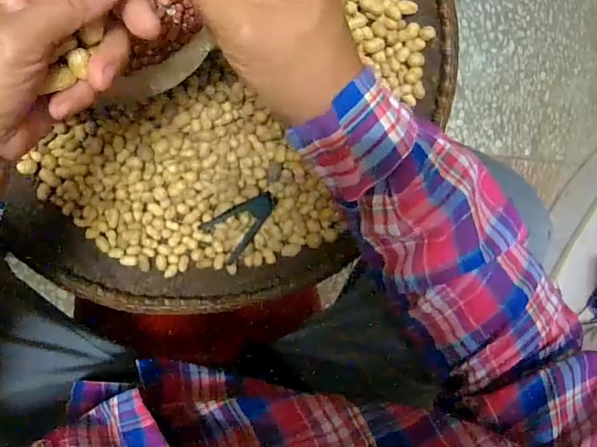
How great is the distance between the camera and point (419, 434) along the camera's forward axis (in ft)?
0.80

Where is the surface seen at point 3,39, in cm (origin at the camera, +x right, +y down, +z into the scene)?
(-11.9, -7.8, 15.3)

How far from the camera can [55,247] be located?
15.19 inches

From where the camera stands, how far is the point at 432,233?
0.23 metres

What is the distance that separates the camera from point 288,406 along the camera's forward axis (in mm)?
293

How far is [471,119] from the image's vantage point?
32.05 inches

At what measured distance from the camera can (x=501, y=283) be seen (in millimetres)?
248

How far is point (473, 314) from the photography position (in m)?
0.26

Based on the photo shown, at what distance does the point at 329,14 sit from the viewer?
7.42 inches

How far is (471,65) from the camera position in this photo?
2.548ft
